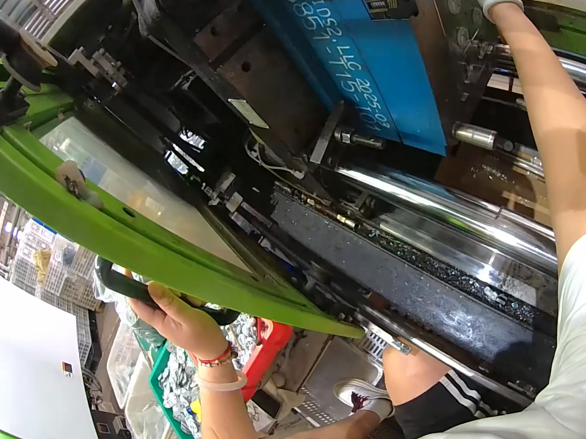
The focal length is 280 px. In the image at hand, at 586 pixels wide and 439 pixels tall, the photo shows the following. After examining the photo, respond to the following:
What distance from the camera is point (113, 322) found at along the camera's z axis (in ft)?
7.72

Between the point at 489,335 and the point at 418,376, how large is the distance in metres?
0.15

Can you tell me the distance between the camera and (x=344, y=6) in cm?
24.2

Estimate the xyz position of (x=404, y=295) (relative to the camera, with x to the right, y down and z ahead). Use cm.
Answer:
(20.7, 14.7, 49.0)

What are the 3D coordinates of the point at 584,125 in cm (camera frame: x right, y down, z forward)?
(25.2, -8.2, 13.4)

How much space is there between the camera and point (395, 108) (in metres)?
0.37

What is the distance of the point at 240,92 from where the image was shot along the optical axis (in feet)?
1.18

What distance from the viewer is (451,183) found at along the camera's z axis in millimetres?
761

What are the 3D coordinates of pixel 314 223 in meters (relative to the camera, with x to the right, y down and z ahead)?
(0.053, 0.009, 0.692)

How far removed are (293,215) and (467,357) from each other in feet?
1.75

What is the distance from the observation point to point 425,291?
1.541ft

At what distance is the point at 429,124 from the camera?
1.125 ft

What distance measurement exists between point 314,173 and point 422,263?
0.27m

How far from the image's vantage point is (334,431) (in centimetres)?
57.5

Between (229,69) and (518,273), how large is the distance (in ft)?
1.83

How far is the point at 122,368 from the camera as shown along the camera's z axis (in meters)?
1.18

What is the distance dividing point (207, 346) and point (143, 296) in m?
0.09

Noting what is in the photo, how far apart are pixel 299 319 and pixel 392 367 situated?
25.2cm
